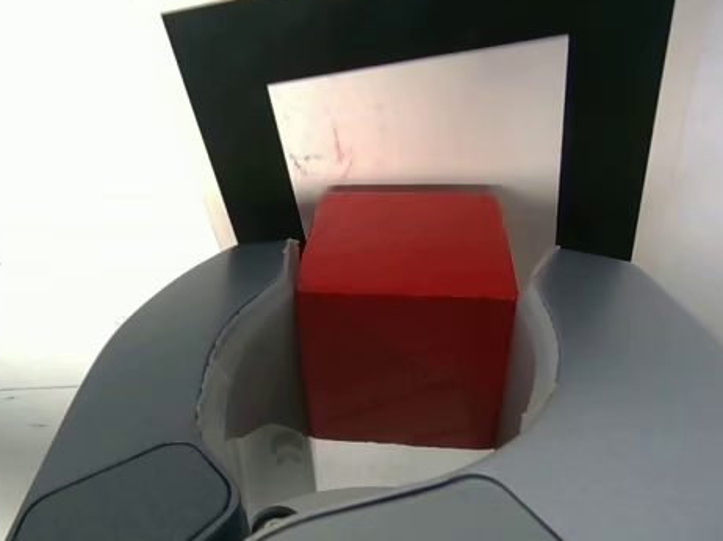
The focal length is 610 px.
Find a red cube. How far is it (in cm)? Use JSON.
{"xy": [404, 288], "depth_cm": 10.7}
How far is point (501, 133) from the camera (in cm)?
13.3
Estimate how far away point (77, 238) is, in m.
0.167
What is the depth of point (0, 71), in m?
0.137
